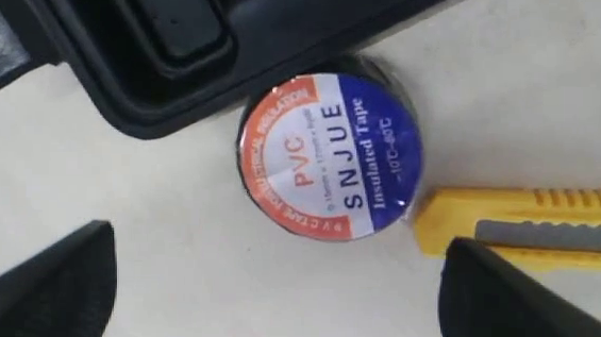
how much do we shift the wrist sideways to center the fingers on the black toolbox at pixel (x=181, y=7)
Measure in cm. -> 2.6 centimeters to the left, approximately.
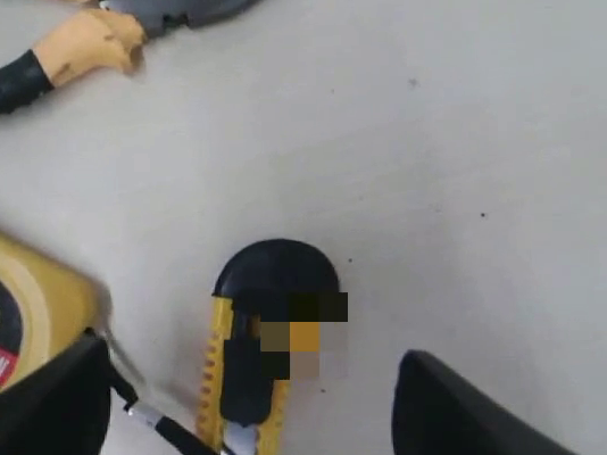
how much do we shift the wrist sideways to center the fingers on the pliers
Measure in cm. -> 4.2 centimeters to the left, approximately.
